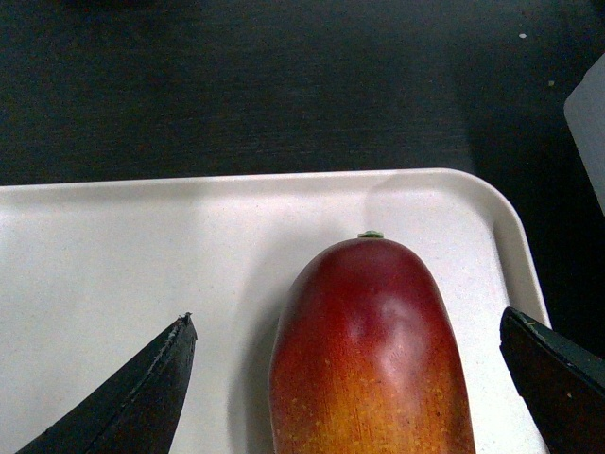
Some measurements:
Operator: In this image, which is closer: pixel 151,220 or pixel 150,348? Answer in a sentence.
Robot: The nearer to the camera, of pixel 151,220 and pixel 150,348, is pixel 150,348.
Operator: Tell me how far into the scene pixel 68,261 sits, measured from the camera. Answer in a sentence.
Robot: Pixel 68,261 appears at a camera distance of 0.179m.
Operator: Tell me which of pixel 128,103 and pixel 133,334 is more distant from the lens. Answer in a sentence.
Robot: Comparing pixel 128,103 with pixel 133,334, the object at greater depth is pixel 128,103.
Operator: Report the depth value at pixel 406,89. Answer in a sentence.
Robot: From where the picture was taken, pixel 406,89 is about 0.215m away.
